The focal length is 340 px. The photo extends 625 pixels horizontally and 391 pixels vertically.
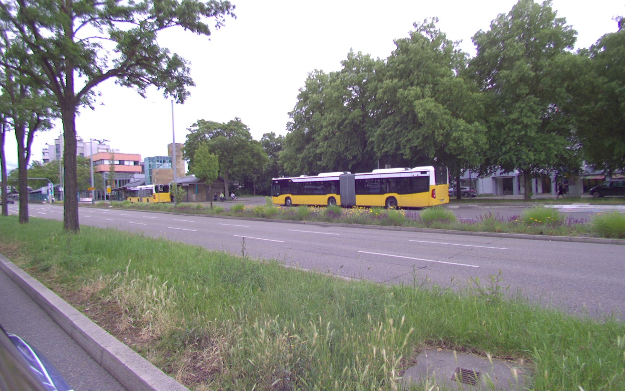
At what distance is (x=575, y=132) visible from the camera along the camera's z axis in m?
26.2

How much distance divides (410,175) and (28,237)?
838 inches

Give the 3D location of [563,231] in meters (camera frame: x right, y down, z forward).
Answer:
(8.50, 1.19, 11.59)

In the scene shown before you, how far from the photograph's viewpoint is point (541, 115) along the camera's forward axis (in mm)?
24705

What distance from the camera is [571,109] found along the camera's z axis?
25777 mm

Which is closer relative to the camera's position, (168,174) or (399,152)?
(399,152)

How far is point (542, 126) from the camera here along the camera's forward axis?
27012mm

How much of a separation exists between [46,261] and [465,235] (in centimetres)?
1288

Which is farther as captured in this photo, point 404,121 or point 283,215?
point 404,121

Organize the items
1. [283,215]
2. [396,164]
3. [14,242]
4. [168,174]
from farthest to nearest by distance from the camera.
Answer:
[168,174] → [396,164] → [283,215] → [14,242]

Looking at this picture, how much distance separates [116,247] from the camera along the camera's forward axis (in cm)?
777

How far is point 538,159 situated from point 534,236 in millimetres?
16785

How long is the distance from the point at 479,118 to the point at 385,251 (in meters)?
22.0

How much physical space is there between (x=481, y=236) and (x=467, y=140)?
43.6ft

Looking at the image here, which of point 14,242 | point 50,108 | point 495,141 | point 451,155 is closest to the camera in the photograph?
point 14,242

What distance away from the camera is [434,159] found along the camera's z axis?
28.2 meters

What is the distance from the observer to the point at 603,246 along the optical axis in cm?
981

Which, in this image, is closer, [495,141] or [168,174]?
[495,141]

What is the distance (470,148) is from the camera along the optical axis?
24150mm

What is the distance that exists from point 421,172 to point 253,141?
3276 cm

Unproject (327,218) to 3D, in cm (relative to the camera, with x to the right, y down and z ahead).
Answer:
(81, 117, 1827)

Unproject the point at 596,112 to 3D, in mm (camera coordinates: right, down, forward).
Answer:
(22220, -6326, 26832)

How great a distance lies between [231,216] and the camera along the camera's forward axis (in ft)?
81.0
